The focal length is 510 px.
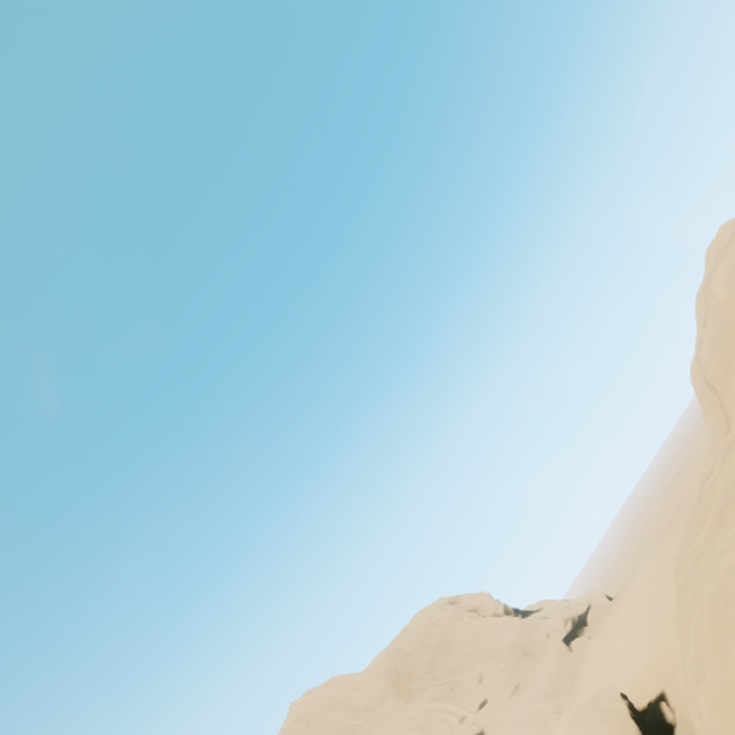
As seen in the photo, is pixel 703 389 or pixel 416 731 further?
pixel 416 731

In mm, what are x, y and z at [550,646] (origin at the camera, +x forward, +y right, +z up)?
(57524, 20489, -29861)

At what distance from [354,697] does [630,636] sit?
39.6m

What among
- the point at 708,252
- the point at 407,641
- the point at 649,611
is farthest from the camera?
the point at 407,641

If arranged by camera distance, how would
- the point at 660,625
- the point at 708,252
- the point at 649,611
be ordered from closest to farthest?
the point at 708,252 < the point at 660,625 < the point at 649,611

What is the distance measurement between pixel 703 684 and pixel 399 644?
63107 millimetres

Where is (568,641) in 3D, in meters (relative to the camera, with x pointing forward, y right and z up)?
(57.85, 22.61, -29.65)

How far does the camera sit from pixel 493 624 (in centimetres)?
6411

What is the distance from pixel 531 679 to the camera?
57.2 metres

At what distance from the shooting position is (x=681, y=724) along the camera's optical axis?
1309 inches

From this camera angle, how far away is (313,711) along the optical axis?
73.2m

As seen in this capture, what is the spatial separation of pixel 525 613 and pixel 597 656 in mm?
23500

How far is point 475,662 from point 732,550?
183ft

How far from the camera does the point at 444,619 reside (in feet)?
227

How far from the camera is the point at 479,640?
2521 inches

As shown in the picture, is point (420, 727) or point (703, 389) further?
point (420, 727)

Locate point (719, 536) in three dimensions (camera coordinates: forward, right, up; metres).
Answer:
(15.36, 10.96, -5.12)

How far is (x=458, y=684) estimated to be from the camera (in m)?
61.0

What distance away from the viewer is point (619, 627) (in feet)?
160

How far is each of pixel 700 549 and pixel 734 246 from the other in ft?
34.3

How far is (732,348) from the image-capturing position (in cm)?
1658

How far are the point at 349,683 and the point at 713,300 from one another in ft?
236

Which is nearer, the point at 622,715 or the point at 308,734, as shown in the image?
the point at 622,715
